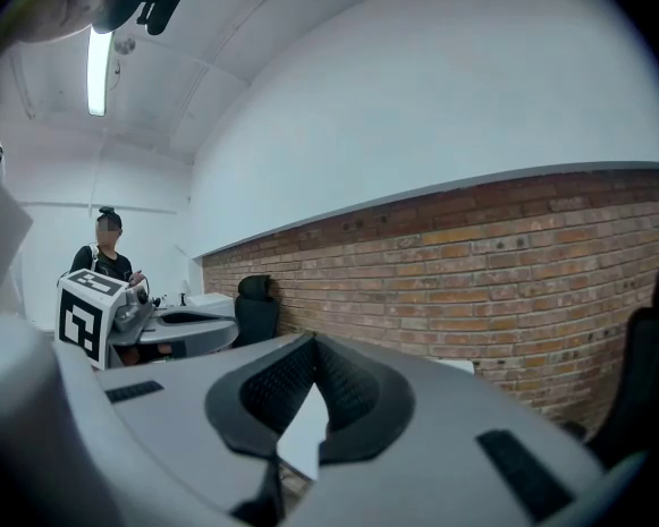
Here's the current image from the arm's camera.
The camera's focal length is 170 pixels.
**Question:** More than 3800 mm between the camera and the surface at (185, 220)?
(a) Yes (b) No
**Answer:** b

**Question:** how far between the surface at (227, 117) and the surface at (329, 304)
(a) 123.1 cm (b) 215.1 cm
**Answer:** b

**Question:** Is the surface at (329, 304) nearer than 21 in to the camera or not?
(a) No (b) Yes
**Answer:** a

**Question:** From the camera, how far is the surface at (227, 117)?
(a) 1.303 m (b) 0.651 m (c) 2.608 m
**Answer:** a

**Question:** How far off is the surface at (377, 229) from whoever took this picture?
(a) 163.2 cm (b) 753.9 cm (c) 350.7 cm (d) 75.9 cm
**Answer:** d

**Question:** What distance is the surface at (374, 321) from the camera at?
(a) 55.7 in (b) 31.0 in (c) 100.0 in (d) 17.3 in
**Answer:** b

